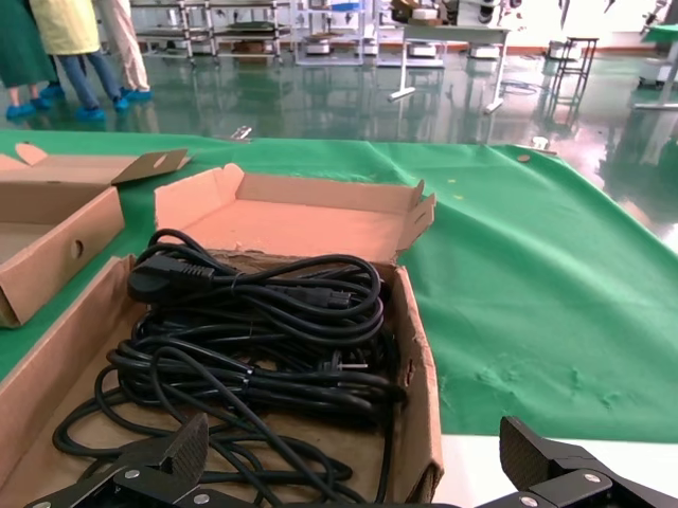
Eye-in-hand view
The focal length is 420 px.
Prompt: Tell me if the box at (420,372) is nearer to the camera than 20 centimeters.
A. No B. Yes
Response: A

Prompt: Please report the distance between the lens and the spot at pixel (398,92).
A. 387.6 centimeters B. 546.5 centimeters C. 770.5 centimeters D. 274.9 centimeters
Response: A

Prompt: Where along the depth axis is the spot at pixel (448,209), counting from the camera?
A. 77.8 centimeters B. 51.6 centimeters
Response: B

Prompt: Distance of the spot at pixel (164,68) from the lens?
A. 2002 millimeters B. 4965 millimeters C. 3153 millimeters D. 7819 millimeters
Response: B

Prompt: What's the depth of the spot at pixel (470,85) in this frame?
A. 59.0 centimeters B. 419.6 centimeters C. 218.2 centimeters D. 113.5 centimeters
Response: B

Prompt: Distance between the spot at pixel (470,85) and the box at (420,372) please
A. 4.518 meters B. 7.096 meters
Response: A

